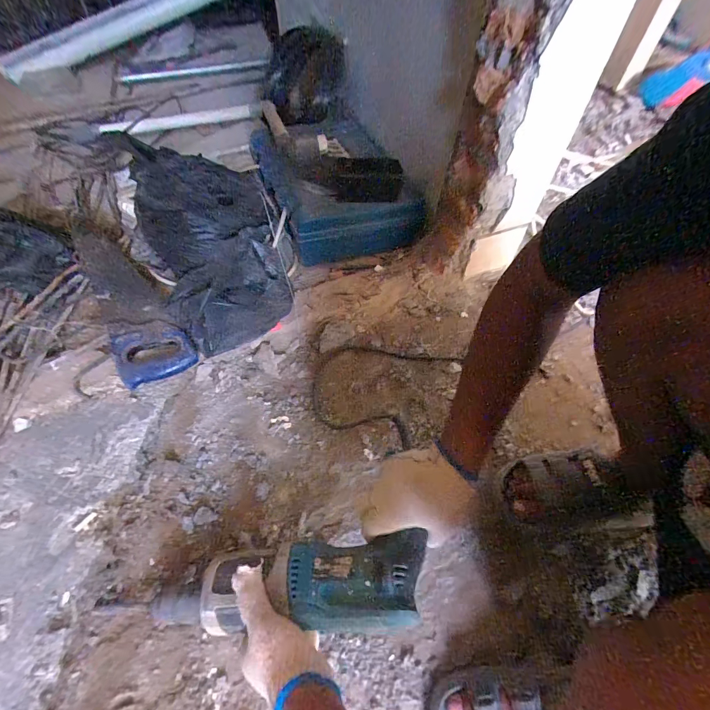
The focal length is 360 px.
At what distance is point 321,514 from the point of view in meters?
0.565

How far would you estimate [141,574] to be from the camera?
0.517 meters

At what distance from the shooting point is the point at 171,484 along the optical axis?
0.582 m

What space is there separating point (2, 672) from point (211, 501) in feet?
0.918

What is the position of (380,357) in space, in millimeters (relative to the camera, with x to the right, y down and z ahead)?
(50, 6, 725)

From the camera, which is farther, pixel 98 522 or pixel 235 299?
pixel 235 299

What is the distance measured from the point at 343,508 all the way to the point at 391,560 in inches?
6.52

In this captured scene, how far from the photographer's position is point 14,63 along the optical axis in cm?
150.6

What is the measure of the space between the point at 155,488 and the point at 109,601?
150 millimetres

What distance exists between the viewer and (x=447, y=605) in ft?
1.643

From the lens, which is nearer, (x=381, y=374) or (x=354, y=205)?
(x=381, y=374)

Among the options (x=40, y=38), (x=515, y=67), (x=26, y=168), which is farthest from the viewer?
(x=40, y=38)

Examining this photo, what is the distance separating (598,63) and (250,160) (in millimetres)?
894

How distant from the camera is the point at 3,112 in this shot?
1.126 m

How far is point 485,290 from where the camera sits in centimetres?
83.3

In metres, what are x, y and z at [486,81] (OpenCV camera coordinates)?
(0.196, -0.408, 0.542)

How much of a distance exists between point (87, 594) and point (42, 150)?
1.218 meters

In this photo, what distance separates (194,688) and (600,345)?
2.019ft

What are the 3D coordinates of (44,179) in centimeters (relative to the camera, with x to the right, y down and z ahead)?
(-85.2, -48.1, 99.6)

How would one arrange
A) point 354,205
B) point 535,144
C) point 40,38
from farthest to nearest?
point 40,38, point 354,205, point 535,144

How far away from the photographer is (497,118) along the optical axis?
551 millimetres

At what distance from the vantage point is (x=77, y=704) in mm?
440
